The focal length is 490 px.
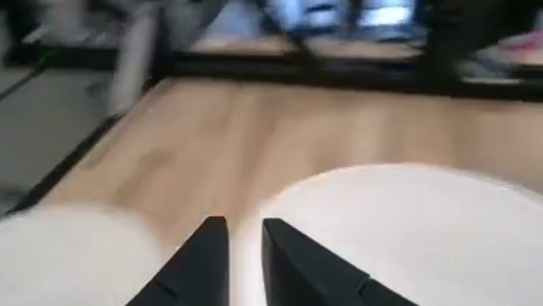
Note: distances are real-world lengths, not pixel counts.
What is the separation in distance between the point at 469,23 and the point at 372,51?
1.563ft

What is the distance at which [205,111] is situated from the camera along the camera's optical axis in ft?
1.93

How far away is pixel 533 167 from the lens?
1.570 ft

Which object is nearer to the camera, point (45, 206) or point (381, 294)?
point (381, 294)

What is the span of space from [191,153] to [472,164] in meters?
0.27

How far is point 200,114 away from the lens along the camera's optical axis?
582 mm

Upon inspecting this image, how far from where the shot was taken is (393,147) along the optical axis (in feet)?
1.68

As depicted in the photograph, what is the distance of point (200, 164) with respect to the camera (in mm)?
488

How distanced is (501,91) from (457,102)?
0.174 feet

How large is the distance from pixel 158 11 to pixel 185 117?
0.16m

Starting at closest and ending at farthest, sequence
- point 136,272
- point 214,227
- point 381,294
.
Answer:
point 381,294, point 214,227, point 136,272

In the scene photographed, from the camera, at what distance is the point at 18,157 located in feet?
6.63

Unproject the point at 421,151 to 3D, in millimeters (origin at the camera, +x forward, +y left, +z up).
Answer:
(507, -147, 1)

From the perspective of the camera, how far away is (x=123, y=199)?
437 mm

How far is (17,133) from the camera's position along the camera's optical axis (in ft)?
7.20

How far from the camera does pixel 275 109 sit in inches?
23.24

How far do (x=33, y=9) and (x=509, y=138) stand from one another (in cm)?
65.6

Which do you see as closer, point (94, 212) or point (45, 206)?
point (94, 212)

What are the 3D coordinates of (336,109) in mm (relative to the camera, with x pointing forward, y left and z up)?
(587, -74, 51)

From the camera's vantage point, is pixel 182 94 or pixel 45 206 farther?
pixel 182 94

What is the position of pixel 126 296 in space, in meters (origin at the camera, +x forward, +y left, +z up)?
(0.314, 0.097, -0.096)

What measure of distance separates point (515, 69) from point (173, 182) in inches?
17.41

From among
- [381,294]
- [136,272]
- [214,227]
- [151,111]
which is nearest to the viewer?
[381,294]
